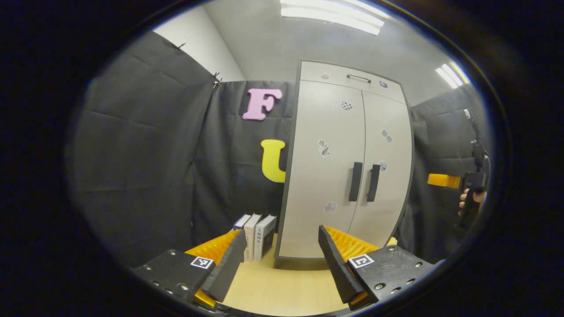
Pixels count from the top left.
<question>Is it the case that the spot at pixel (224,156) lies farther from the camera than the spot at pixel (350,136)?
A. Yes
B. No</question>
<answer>A</answer>
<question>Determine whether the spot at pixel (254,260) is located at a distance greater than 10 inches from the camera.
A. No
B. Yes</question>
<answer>B</answer>
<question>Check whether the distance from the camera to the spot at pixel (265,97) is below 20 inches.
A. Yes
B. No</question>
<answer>B</answer>
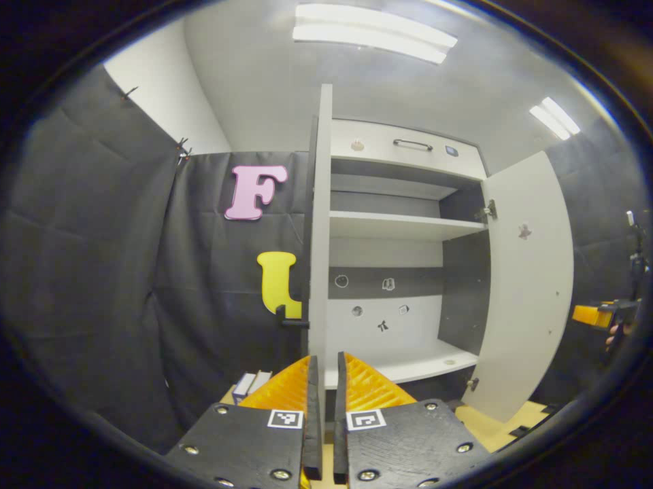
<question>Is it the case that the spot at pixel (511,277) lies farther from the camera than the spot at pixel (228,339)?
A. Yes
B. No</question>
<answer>B</answer>
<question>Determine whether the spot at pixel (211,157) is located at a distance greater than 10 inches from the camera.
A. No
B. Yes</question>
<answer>B</answer>
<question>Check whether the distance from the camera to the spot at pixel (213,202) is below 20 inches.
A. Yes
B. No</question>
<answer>B</answer>
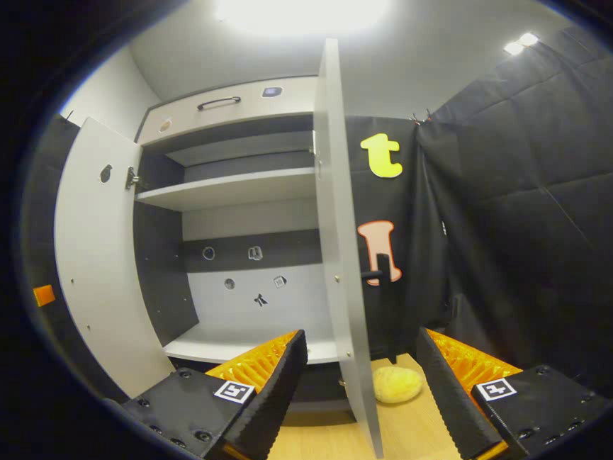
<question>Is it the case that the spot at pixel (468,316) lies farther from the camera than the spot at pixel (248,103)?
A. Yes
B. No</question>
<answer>A</answer>
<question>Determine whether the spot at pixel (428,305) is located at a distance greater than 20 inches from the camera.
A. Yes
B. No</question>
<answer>A</answer>
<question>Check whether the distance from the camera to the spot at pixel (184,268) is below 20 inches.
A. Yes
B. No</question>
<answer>B</answer>
